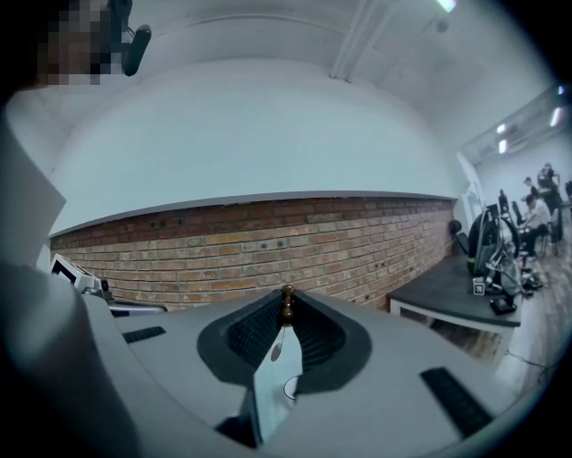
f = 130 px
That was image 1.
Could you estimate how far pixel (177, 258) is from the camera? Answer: 0.578 m
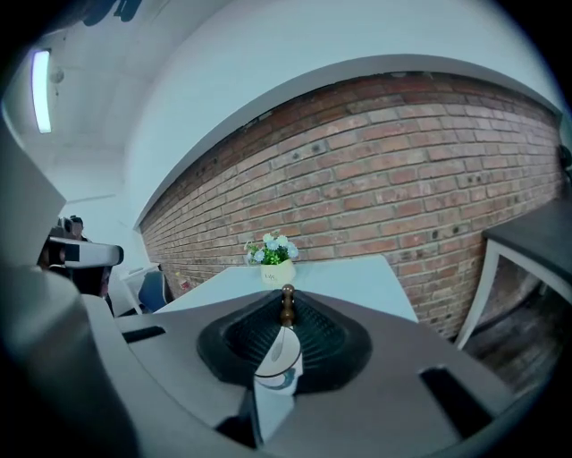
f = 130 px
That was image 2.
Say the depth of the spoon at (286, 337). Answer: 0.235 m
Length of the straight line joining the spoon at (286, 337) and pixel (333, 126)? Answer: 0.652 m
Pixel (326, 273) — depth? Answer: 0.443 m
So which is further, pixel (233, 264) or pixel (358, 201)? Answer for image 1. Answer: Pixel (358, 201)
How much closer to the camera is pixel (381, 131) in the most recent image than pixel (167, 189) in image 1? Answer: 0.139 m
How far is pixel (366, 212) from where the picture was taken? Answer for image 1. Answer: 0.804 m
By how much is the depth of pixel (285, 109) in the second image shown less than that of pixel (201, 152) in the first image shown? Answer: 0.088 m
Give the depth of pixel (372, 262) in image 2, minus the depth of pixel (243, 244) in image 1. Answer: -0.237 m
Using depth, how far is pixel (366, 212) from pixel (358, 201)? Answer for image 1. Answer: 0.094 m
